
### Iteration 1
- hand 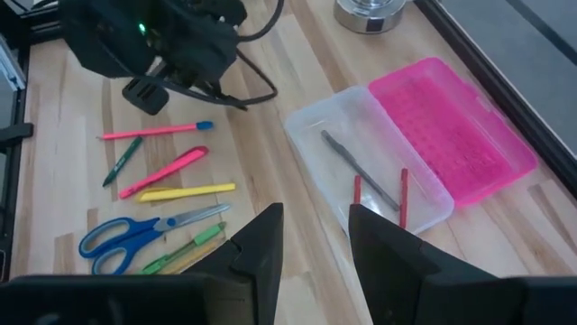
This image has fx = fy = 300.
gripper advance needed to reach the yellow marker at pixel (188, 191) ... 26.8 cm
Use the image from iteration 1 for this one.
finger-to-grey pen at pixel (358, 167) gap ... 31.0 cm

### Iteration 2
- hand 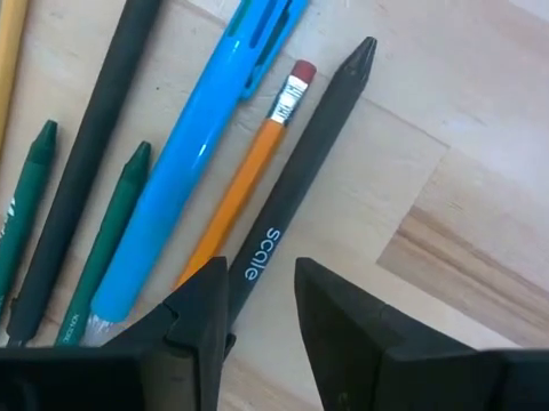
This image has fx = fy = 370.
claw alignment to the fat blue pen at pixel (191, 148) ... 2.1 cm left, 3.2 cm up
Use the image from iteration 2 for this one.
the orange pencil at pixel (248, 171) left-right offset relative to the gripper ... 0.3 cm left
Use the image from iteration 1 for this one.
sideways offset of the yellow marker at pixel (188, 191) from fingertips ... 15.0 cm left
